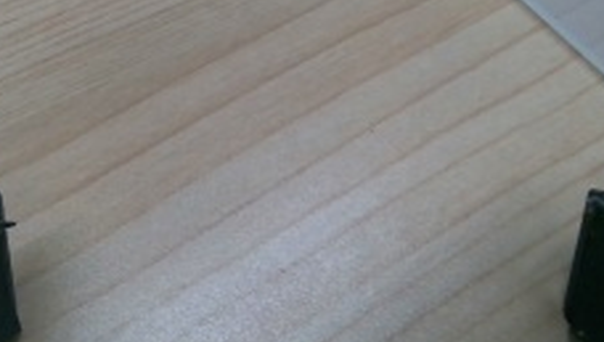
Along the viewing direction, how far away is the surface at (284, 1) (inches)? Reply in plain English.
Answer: The range from the camera to the surface at (284, 1) is 5.1 inches.
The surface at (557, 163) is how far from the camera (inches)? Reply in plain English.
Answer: Seen from the camera, the surface at (557, 163) lies at a depth of 4.6 inches.
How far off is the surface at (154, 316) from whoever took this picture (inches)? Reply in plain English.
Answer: The surface at (154, 316) sits 3.8 inches from the camera.
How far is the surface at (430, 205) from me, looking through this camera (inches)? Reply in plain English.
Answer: The range from the camera to the surface at (430, 205) is 4.4 inches.
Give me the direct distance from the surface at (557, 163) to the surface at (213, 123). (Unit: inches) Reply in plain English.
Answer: The real-world distance between the surface at (557, 163) and the surface at (213, 123) is approximately 2.6 inches.
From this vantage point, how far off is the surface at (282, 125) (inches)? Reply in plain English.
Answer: The image puts the surface at (282, 125) at a depth of 4.5 inches.
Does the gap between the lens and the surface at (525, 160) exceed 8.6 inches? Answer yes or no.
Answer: No.
